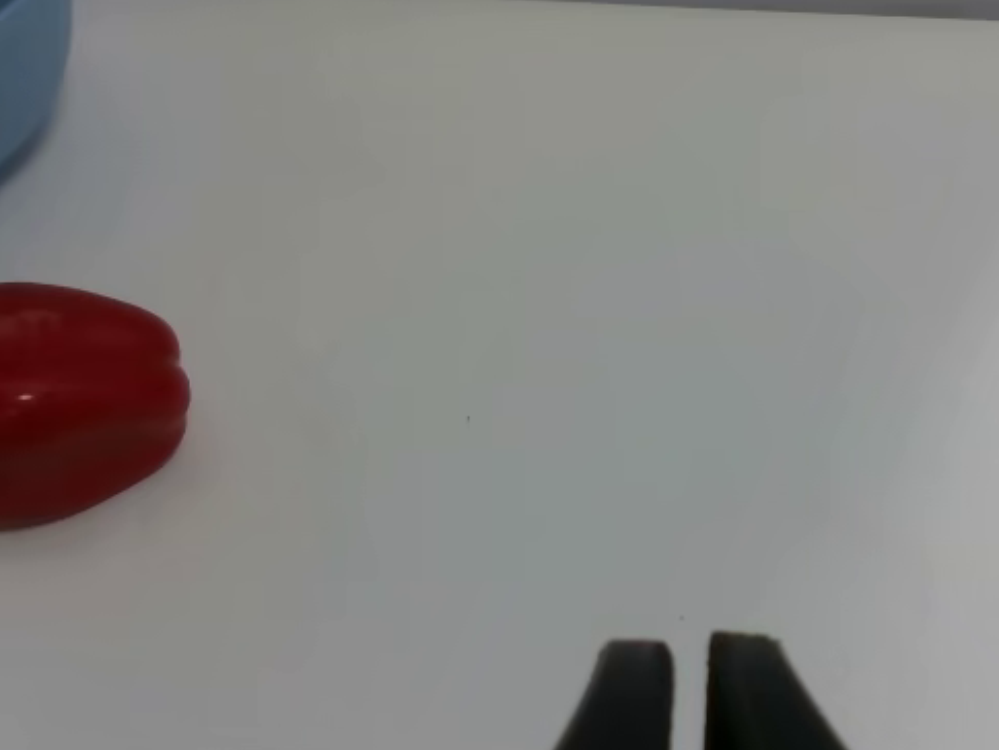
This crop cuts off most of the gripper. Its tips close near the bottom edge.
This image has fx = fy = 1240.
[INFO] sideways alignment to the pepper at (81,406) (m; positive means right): -0.181
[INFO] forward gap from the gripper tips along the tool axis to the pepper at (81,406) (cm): 26.4
